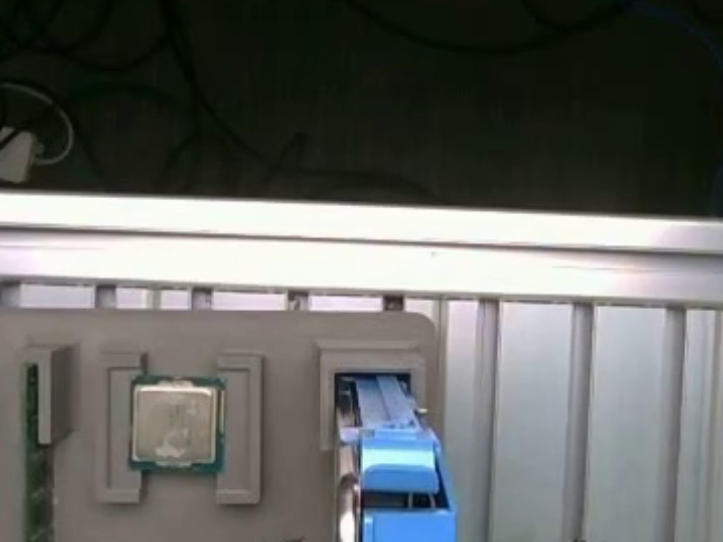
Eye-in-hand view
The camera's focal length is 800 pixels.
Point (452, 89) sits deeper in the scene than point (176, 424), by 83.3 cm.
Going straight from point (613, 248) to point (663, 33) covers 94.3 cm.
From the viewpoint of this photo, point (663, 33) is 114.9 cm away.
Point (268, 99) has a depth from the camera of 113.3 cm.
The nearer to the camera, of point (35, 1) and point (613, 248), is point (613, 248).
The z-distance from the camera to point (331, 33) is 113.2 cm.
